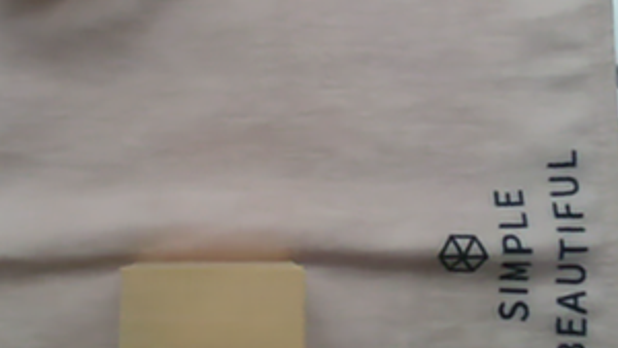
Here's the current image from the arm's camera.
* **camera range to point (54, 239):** 35.1cm
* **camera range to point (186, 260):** 35.5cm
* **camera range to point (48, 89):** 35.6cm
